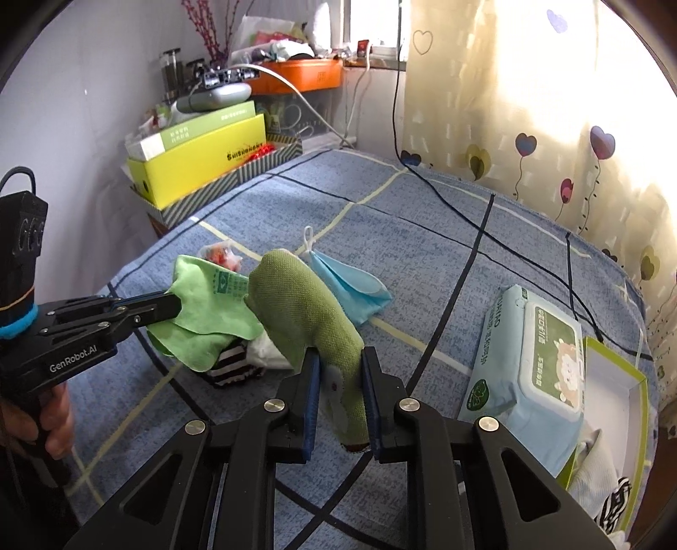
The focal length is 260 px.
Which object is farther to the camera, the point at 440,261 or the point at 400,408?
the point at 440,261

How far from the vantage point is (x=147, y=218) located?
2.874 ft

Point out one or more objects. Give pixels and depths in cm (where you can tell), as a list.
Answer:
- olive green sock [305,305]: 11.9 cm
- open green-rimmed box [614,381]
- white cloth [267,353]: 18.3 cm

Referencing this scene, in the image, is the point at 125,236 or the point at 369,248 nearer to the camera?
the point at 369,248

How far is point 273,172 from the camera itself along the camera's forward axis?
0.416 metres

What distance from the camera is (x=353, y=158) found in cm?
46.4

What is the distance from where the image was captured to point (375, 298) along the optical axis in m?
0.222

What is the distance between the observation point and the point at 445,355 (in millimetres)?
206

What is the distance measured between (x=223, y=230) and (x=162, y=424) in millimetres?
245

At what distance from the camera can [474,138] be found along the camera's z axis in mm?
379

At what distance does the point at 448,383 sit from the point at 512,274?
0.173 metres

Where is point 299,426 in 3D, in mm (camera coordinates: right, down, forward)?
(-12, 43, 71)

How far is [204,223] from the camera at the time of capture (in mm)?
321

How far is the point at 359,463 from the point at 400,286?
0.169 meters

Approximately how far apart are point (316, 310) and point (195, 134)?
43.3 cm

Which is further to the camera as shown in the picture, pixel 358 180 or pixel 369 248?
pixel 358 180

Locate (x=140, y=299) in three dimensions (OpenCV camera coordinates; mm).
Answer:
(-137, 8, 143)

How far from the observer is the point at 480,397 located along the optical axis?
149mm
